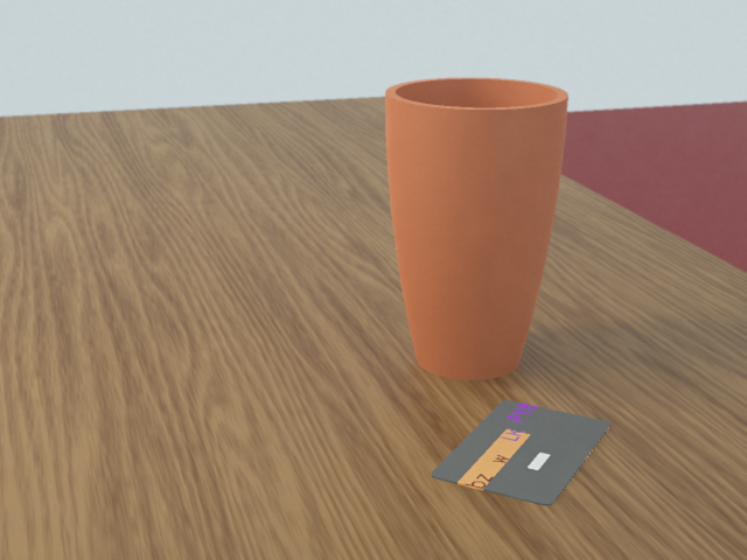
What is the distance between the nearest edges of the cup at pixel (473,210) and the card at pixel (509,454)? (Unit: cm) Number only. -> 3
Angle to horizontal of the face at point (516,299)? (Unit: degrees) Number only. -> 81
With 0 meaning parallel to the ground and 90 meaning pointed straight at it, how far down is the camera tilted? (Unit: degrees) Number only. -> 19
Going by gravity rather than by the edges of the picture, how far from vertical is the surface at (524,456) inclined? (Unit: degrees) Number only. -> 90
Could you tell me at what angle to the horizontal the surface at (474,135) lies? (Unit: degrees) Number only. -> 89
